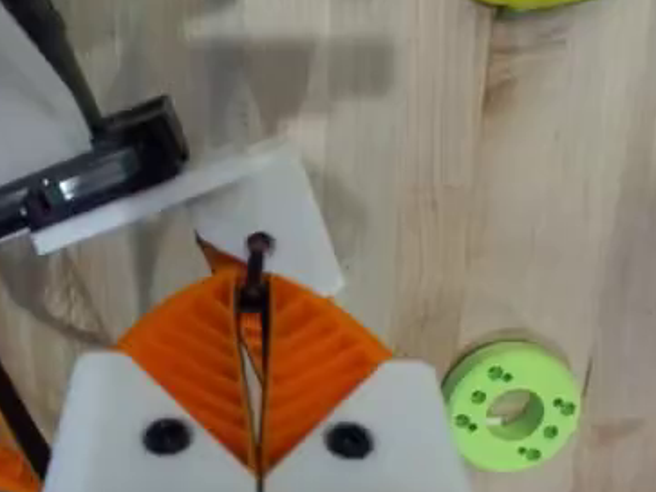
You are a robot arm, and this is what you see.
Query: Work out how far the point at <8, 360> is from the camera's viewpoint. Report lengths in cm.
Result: It's roughly 39.7 cm from the lens.
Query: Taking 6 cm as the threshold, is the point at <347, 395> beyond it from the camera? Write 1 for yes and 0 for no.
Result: 1
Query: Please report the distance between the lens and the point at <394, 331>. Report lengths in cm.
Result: Roughly 43.5 cm from the viewpoint.
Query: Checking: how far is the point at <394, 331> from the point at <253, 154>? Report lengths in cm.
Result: My estimate is 25.6 cm.
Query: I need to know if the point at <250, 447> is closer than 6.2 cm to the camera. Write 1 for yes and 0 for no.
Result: 0
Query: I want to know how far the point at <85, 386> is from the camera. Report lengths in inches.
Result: 5.7 in from the camera.
